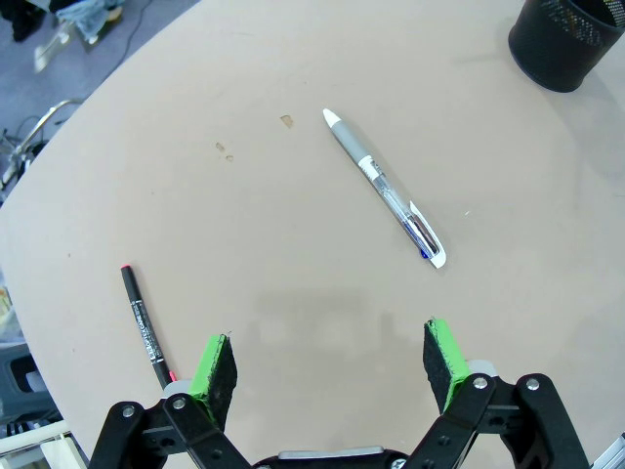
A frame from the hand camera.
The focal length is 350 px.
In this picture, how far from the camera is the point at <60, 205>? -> About 0.301 metres.
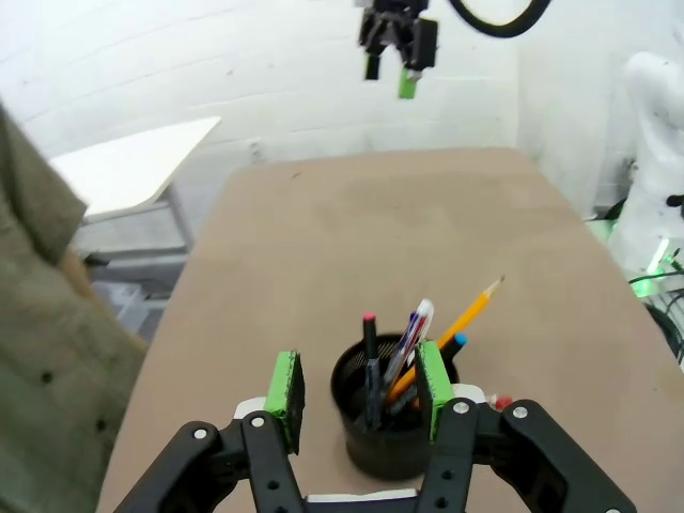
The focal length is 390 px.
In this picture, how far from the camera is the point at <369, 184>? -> About 0.644 metres.
